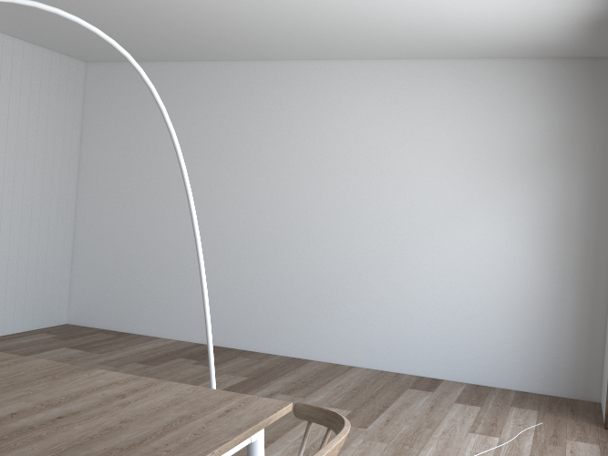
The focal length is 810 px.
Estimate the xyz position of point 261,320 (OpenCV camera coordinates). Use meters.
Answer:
(-0.42, 0.90, 7.87)

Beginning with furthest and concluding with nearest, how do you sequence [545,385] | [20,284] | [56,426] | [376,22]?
[20,284], [545,385], [376,22], [56,426]

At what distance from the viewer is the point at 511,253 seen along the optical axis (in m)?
7.17

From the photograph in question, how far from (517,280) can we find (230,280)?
105 inches

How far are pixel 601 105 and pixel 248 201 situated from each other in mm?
3227

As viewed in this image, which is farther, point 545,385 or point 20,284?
point 20,284

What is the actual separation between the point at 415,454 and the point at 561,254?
2.83 metres

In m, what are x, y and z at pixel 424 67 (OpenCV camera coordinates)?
(1.07, -1.44, 7.40)

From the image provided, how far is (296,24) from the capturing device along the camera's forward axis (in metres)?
6.26

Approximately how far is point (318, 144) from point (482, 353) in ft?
7.85

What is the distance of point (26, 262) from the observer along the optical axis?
7.79m

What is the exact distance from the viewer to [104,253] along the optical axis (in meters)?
8.41

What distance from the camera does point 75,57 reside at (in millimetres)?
8259

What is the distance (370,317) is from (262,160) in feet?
6.00

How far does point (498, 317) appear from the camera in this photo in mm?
7204

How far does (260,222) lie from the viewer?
7.87m

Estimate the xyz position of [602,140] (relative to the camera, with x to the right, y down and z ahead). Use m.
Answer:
(2.45, -0.72, 6.96)

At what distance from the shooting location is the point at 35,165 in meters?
7.79

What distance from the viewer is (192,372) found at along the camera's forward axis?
6654 millimetres

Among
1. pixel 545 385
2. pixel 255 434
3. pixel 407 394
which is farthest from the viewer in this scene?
pixel 545 385

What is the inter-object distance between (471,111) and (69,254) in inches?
172

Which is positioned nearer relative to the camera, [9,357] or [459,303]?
[9,357]

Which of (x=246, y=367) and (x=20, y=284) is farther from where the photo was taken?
(x=20, y=284)
